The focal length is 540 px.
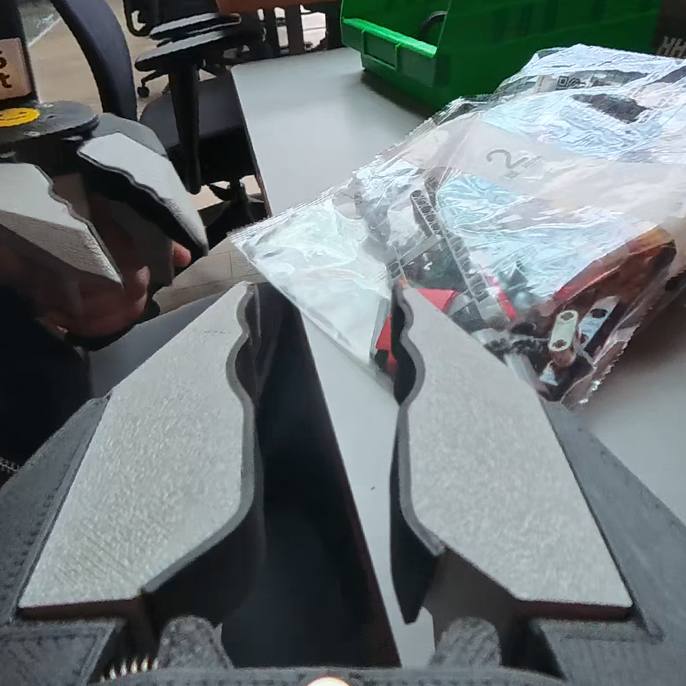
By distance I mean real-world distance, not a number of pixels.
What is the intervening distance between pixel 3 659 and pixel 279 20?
887 mm

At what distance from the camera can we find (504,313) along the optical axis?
0.205 m

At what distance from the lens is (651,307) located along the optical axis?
219 millimetres

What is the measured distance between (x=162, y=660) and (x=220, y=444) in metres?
0.032

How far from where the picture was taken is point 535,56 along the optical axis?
0.355 m

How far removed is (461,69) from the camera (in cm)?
43.5

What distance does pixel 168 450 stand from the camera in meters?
0.083

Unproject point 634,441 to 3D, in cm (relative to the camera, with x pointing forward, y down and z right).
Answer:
(19.3, 3.4, 10.1)

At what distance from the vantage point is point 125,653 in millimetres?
61

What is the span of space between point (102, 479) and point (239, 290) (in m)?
0.060

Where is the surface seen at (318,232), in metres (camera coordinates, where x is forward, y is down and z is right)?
(0.311, -0.064, -0.015)

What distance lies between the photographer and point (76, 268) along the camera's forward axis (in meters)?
0.184

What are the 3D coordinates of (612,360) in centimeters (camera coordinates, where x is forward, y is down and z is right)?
(19.9, 0.6, 9.7)

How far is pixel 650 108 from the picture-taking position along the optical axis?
27.1 centimetres

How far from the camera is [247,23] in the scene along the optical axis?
1.012m
